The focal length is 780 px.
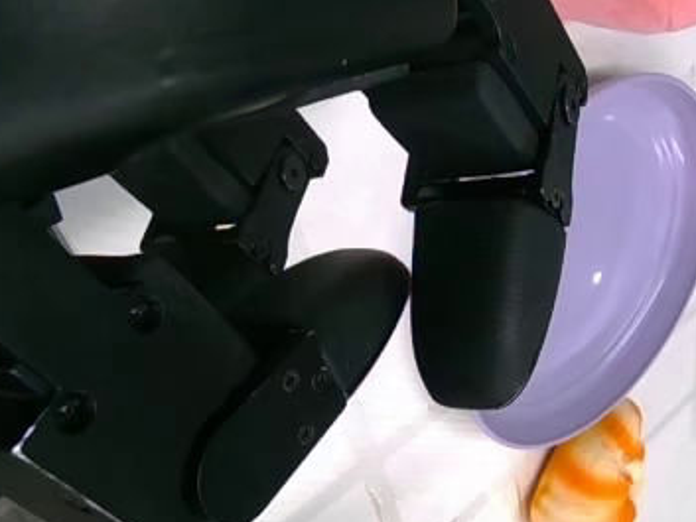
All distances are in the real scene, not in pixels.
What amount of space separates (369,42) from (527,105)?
2.09 inches

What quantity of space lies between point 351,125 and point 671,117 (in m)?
0.196

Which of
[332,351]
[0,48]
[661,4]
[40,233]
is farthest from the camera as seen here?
[661,4]

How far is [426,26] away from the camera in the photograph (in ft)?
0.290

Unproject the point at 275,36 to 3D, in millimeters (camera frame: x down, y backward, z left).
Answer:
(-21, -73, 7)

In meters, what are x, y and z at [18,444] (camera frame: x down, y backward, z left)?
(0.017, -0.080, 0.031)

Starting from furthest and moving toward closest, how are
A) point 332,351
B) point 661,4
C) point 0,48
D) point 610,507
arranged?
1. point 610,507
2. point 661,4
3. point 332,351
4. point 0,48

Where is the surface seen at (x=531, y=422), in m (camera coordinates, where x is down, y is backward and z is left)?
(0.086, -0.408, -0.097)

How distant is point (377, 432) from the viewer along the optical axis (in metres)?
0.361

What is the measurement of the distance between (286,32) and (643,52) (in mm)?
346

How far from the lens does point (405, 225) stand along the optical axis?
32.6 cm

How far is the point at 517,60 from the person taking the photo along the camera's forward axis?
0.123 meters

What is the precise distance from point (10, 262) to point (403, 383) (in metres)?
0.292

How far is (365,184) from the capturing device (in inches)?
12.00

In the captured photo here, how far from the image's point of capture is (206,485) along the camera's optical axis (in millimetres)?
95

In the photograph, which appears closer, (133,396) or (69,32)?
(69,32)

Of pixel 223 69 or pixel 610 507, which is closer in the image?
pixel 223 69

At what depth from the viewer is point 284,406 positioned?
0.342 feet

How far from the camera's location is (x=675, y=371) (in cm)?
53.9

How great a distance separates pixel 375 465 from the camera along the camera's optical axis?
0.370 m

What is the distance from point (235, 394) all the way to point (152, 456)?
0.042 ft

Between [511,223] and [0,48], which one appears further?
[511,223]
